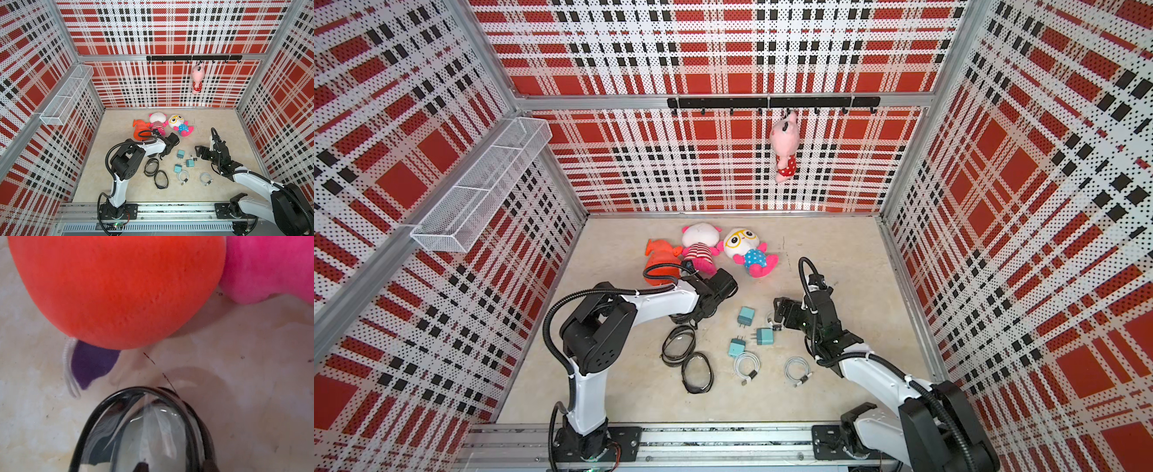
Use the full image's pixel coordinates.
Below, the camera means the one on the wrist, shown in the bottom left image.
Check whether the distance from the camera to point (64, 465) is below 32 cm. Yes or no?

Yes

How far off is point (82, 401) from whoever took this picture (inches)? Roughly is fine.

~6 in

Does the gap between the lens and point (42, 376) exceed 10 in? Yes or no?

No

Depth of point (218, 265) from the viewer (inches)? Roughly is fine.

~4 in

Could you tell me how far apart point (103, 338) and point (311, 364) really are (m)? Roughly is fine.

~0.13 m

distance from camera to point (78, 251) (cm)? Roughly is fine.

~8 cm

